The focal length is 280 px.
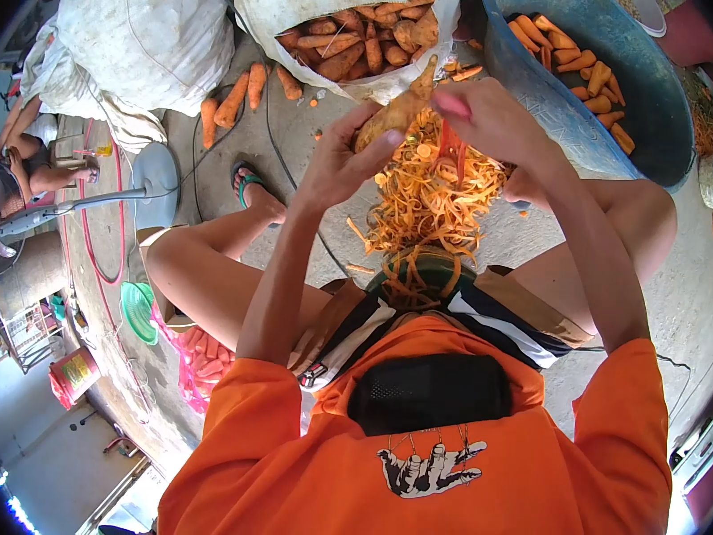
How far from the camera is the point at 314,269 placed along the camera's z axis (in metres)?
0.857

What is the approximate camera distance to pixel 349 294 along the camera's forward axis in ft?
1.418

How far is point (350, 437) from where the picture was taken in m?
0.235

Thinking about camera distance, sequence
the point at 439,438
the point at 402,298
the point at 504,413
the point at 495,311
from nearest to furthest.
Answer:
the point at 439,438 < the point at 504,413 < the point at 495,311 < the point at 402,298

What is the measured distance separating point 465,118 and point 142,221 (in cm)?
128.4

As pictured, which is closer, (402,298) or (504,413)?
(504,413)

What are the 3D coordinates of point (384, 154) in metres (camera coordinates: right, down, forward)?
(0.027, -0.114, 0.262)

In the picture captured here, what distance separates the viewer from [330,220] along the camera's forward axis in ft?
2.638

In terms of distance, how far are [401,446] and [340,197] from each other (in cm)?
25.6

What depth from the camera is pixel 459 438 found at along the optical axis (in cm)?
20.4

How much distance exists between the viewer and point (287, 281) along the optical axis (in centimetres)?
31.1

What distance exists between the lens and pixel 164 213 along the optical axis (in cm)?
91.8

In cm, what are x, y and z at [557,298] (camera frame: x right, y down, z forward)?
(27.1, 4.2, 29.8)

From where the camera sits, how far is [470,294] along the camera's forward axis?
1.386ft

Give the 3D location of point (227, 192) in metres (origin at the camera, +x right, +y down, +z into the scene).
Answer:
(-0.443, -0.257, 0.851)

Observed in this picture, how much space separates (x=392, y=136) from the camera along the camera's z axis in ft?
0.820

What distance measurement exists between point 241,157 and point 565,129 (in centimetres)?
96.3

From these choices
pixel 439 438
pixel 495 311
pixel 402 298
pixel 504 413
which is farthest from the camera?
pixel 402 298

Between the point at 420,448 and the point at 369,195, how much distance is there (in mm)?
668

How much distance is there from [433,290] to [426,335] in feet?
0.470

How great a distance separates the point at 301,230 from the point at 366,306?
0.677 feet

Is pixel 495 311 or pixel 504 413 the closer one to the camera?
pixel 504 413

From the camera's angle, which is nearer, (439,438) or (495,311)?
(439,438)
